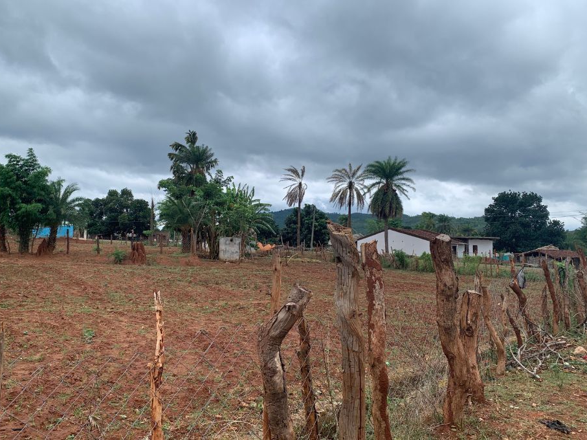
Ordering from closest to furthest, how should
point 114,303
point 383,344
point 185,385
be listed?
point 383,344
point 185,385
point 114,303

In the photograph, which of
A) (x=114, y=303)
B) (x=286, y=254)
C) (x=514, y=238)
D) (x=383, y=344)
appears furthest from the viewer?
(x=514, y=238)

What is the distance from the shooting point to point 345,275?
240cm

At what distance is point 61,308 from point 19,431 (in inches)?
205

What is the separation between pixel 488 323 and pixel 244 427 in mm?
3081

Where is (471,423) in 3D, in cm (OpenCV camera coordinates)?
(160, 184, 358)

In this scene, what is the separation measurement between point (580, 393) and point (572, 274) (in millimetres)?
4970

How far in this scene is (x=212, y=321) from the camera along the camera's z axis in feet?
25.4

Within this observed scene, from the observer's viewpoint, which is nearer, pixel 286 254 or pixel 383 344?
pixel 383 344

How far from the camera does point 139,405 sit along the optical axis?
404 centimetres

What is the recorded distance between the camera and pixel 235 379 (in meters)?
4.85

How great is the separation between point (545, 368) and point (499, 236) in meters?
63.6

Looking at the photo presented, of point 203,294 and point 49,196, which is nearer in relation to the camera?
point 203,294

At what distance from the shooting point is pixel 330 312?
363 inches

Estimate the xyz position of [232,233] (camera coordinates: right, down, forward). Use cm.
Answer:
(-408, 88, 2629)

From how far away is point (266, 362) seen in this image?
2.05m

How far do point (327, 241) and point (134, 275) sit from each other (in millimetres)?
37328

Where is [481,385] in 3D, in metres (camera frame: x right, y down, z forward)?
(1.81, 1.59, 3.83)

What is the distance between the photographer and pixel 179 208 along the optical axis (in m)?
25.3

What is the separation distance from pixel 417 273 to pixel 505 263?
17816mm

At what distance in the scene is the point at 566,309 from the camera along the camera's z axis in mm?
7256

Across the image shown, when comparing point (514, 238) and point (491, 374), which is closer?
point (491, 374)

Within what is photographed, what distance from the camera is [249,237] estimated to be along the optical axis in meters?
27.1
